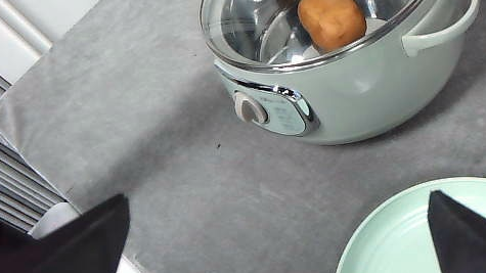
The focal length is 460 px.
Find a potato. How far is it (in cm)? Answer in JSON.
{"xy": [329, 15], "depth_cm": 45.2}
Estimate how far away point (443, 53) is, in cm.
39.7
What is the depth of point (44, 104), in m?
0.741
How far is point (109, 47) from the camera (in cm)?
76.9
